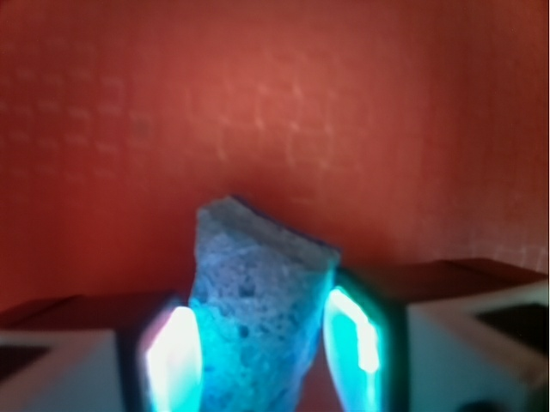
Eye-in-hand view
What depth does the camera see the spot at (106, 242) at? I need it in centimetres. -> 6.7 cm
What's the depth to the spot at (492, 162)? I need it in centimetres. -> 6.9 cm
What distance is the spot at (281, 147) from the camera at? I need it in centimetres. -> 6.6 cm
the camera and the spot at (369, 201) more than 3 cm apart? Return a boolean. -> true
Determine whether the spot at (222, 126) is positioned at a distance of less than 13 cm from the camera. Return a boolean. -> true
